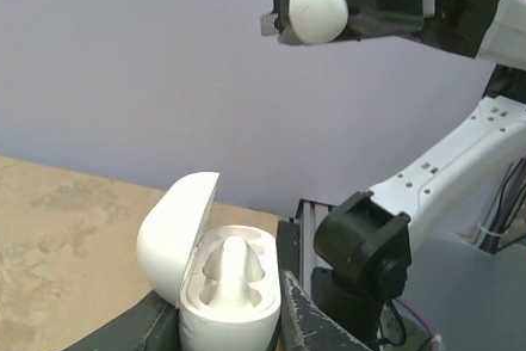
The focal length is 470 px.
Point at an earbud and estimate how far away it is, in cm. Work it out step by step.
Pixel: (316, 0)
Opposite edges: (290, 1), (345, 1)
Apparent size = 345 − 290 = 55 px
True size ≈ 1.5 cm
Distance = focal length × true size / apparent size = 470 × 1.5 / 55 = 12.8 cm
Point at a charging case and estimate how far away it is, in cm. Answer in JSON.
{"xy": [218, 275], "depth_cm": 11.3}
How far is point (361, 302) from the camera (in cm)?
45.4
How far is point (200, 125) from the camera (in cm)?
71.2
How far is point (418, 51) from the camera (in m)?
0.63
